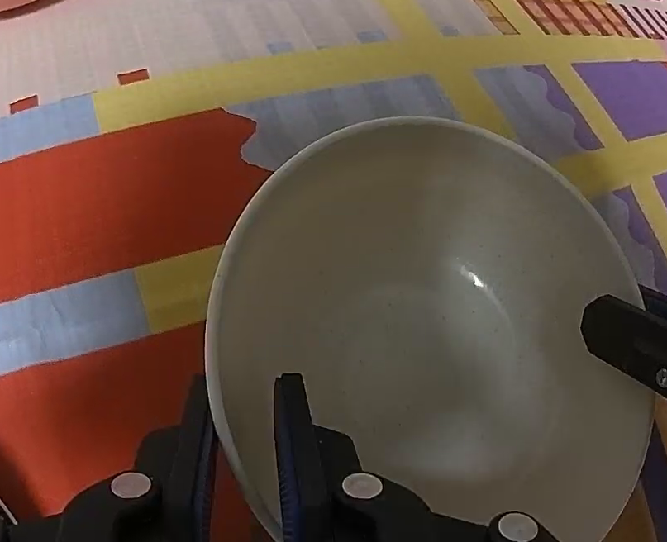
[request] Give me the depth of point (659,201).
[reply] About 9.2 inches.
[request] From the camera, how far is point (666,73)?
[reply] About 11.9 inches.
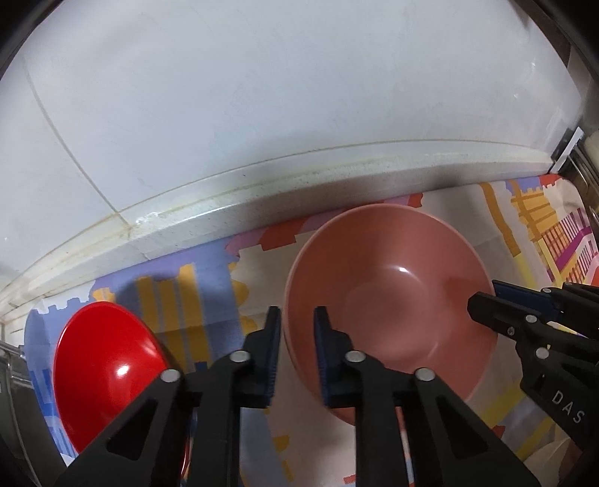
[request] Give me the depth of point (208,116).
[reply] About 4.0 inches.
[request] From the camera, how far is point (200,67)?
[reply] About 3.0 inches.
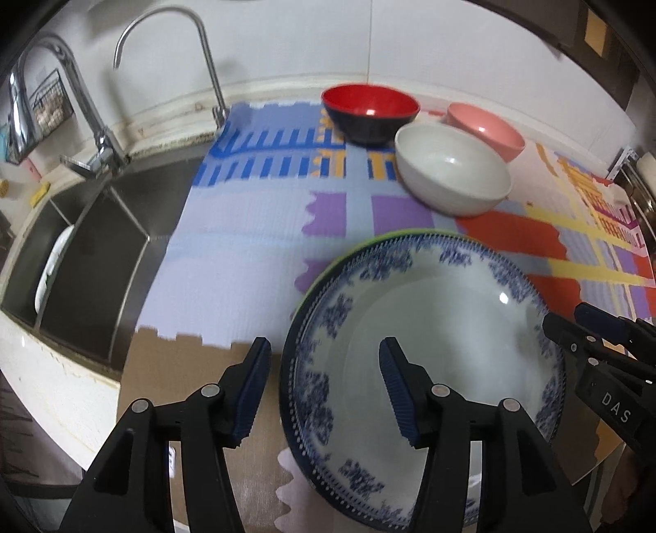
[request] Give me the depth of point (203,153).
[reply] About 12.6 inches.
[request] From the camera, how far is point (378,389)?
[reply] About 5.6 inches.
